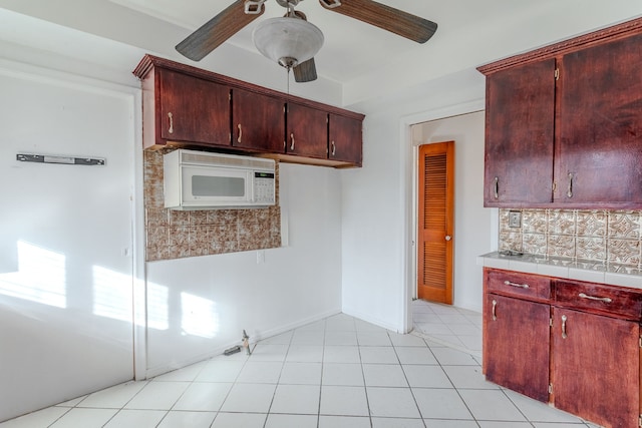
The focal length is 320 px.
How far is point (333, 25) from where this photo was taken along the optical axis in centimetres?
224

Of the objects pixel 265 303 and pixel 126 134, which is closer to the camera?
pixel 126 134

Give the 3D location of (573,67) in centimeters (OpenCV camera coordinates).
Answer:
(153, -89, 195)

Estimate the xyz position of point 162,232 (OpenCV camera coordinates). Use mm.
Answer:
(-1223, 139, 2469)

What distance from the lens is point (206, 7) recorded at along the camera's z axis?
2.05 m

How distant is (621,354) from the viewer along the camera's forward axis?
5.75 feet

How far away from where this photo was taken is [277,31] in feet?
4.32

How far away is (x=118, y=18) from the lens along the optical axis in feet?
6.43

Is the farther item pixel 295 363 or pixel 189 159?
pixel 295 363

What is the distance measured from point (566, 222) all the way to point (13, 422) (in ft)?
12.4

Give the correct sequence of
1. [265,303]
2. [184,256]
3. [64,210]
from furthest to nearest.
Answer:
[265,303], [184,256], [64,210]

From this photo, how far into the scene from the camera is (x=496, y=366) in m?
2.25

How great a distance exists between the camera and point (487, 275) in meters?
2.29

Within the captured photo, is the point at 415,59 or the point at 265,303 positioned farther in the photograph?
the point at 265,303

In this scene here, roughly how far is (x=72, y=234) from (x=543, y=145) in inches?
124

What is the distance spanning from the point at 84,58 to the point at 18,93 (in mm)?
444

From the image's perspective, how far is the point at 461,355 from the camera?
276 centimetres

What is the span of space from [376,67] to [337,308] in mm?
2627

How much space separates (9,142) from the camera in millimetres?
1933

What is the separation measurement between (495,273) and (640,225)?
866mm

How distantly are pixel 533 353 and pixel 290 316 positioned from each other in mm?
2119

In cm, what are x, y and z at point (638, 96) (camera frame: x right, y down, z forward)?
(172, -64, 174)

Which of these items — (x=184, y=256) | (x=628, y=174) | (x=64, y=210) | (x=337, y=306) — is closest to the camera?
(x=628, y=174)
